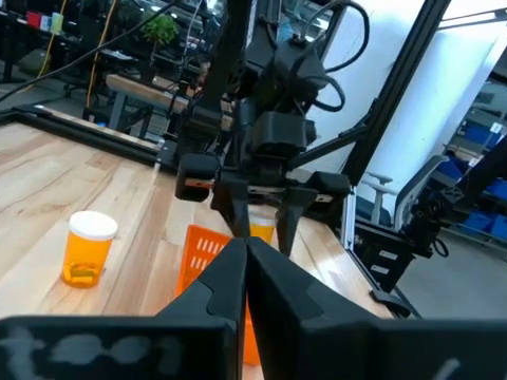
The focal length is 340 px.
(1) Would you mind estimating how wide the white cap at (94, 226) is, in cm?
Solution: 4.3
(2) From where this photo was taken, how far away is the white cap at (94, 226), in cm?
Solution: 32.3
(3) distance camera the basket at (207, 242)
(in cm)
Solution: 42.3
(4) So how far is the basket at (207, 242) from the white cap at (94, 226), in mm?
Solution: 147
